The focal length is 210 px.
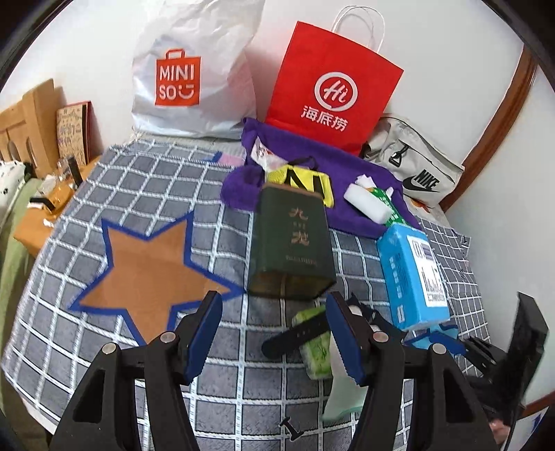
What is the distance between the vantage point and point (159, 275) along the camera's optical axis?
20.4 centimetres

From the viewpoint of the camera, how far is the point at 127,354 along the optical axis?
0.06 meters

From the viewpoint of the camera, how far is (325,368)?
0.18 metres

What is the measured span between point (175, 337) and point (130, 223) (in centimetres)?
21.7

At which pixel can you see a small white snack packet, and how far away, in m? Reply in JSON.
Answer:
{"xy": [265, 154], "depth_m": 0.343}

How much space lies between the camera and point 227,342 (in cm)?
18.8

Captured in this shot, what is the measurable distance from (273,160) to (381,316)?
0.29 m

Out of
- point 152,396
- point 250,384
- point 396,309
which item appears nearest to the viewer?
point 152,396

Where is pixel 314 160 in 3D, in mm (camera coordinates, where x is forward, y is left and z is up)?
(343, -69, 137)

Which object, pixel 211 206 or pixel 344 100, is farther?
pixel 344 100

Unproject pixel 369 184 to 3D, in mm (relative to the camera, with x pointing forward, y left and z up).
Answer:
(408, -202, 120)

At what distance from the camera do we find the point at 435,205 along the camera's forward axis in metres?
0.52

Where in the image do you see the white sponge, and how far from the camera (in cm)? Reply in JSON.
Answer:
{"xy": [364, 203], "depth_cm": 32.8}

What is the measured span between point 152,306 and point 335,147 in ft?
1.45

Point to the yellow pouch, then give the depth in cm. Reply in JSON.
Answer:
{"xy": [305, 182], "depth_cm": 33.3}

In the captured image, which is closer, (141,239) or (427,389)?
(427,389)

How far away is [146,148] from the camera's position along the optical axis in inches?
11.94

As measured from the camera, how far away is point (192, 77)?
9.30 inches

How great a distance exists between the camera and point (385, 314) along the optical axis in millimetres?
258

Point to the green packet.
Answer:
[387, 203]

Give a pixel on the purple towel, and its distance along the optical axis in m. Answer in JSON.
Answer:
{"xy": [350, 173], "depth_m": 0.434}

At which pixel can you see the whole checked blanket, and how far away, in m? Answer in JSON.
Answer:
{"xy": [139, 194], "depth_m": 0.253}

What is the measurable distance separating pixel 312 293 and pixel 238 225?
12.6 cm
